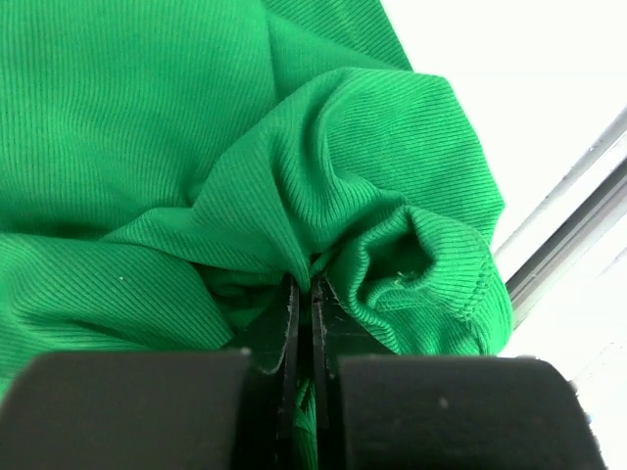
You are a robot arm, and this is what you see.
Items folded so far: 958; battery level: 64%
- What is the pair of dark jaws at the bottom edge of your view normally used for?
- Gripping and holding objects
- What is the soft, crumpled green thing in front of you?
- A piece of ribbed fabric
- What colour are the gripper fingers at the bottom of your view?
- Black
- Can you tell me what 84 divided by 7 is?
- 12
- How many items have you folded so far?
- 958 items
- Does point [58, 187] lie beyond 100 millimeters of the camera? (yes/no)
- yes
